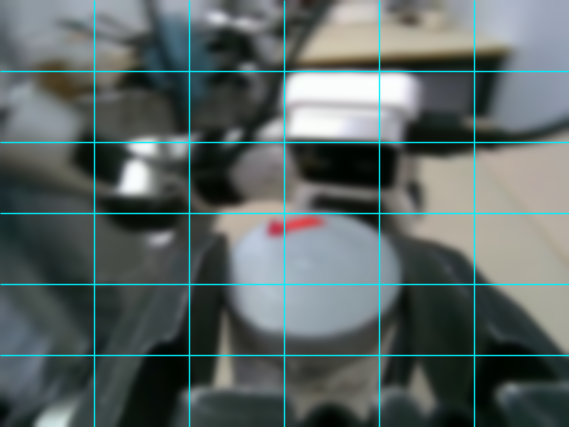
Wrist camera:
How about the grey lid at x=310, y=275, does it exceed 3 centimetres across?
yes
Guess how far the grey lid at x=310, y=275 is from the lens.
around 9 centimetres
